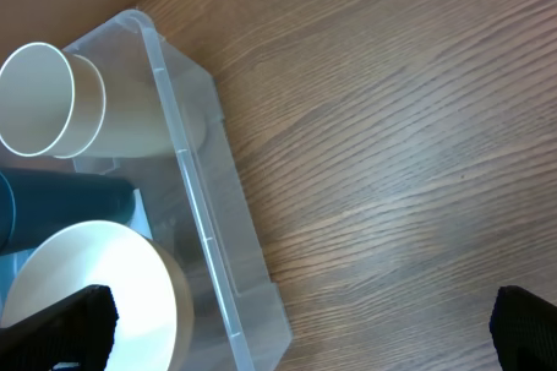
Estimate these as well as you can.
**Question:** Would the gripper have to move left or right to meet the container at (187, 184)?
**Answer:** With the gripper as reference, the container at (187, 184) sits to the left.

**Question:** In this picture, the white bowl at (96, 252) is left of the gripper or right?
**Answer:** With respect to the fingers, the white bowl at (96, 252) is located on the left.

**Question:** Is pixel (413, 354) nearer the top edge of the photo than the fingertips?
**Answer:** No.

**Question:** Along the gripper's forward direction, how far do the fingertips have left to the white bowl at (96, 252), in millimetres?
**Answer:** To be level with the white bowl at (96, 252), the gripper must still advance 218 millimetres.

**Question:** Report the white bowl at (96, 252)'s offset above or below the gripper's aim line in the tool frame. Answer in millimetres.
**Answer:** The gripper's vertical error to the white bowl at (96, 252), expressed in its own frame, is 150 millimetres down.

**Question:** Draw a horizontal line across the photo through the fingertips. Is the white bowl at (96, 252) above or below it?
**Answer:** In the photo, the white bowl at (96, 252) is above the fingertips.

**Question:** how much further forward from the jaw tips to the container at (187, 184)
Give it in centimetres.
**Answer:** Looking down the gripper's axis, the fingertips are behind the container at (187, 184) by 23.1 centimetres.

